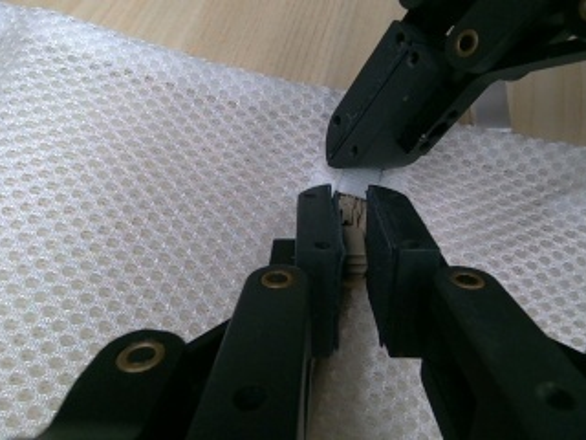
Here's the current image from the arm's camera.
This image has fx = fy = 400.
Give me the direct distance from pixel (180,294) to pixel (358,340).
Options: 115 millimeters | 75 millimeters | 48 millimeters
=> 48 millimeters
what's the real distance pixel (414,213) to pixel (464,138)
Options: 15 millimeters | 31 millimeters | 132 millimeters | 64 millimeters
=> 64 millimeters
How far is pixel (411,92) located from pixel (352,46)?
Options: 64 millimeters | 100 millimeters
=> 64 millimeters
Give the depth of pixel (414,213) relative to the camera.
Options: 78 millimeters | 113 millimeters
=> 78 millimeters
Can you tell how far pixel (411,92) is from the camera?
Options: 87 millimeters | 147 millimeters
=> 87 millimeters
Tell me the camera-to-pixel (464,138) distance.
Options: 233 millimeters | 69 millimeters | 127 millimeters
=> 127 millimeters
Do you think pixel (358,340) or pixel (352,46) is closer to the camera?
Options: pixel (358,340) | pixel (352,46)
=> pixel (358,340)
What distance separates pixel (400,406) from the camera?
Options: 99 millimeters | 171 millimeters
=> 99 millimeters
